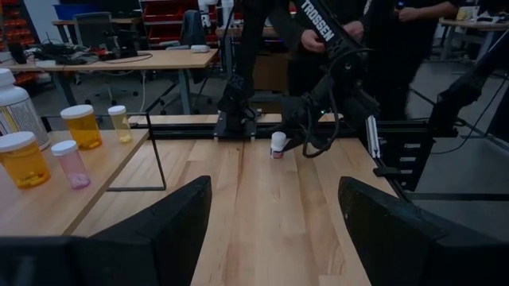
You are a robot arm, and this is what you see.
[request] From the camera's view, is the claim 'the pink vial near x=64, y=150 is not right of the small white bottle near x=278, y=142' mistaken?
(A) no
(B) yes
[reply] (A) no
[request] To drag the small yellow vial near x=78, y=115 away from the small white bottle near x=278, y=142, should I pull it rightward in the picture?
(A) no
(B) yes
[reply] (A) no
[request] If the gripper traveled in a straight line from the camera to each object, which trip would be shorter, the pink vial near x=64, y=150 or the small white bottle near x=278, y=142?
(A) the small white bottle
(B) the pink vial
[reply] (B) the pink vial
